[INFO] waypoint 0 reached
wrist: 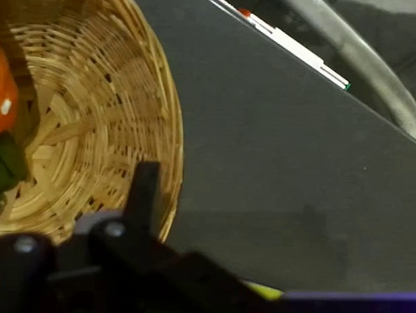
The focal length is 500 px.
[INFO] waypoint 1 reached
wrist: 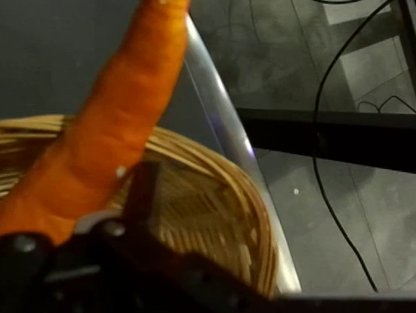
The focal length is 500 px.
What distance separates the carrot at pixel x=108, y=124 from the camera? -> 15.4 centimeters
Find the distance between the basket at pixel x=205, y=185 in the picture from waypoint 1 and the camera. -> 19.8 centimeters
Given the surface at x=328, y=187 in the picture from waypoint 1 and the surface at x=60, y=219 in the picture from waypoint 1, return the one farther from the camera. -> The surface at x=328, y=187 in the picture from waypoint 1
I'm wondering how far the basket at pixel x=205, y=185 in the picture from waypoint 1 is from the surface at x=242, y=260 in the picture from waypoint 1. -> 3.6 centimeters
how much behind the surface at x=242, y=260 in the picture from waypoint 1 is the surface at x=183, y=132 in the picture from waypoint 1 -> 5.2 centimeters
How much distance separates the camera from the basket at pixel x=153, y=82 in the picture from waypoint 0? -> 25.5 centimeters
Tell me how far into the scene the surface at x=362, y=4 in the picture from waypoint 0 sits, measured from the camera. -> 135.2 centimeters
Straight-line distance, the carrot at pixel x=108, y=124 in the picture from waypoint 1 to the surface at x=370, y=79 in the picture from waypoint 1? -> 146.5 centimeters
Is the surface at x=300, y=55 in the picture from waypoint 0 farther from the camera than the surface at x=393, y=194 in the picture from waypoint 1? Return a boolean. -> False
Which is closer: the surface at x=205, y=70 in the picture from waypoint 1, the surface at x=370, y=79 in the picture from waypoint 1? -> The surface at x=205, y=70 in the picture from waypoint 1
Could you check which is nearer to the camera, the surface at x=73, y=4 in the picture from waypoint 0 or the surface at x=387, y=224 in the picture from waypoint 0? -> The surface at x=73, y=4 in the picture from waypoint 0
